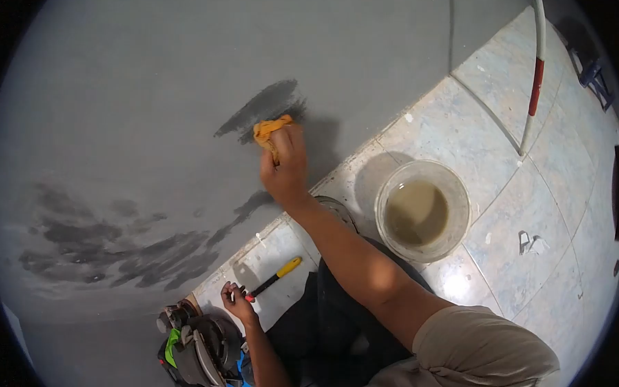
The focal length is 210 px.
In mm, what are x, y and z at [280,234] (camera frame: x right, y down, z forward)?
(-99, 140, 706)

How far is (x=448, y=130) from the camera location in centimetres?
52.1

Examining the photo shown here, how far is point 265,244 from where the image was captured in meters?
0.720

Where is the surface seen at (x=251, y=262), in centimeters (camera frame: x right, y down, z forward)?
(-21.5, 25.7, 73.7)

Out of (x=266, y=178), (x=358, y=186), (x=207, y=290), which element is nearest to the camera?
(x=266, y=178)

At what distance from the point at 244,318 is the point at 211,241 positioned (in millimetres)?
252

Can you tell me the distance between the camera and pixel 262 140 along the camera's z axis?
327mm

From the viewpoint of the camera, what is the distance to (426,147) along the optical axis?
55.1cm

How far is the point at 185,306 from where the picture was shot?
86.1 cm

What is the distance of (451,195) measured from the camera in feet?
1.355

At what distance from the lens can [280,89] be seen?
0.296 m

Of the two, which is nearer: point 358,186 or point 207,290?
point 358,186

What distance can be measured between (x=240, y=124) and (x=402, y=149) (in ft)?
1.553

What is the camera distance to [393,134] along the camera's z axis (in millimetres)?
597

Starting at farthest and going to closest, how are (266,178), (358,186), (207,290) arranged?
(207,290), (358,186), (266,178)

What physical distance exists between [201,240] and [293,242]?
11.70 inches

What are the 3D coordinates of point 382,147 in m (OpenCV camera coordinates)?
(0.223, -0.138, 0.605)

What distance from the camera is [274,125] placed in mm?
324

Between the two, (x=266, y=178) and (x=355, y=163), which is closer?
(x=266, y=178)

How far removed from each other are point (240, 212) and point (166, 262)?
11.89 inches

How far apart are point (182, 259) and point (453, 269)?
32.58 inches

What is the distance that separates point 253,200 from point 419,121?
21.38 inches
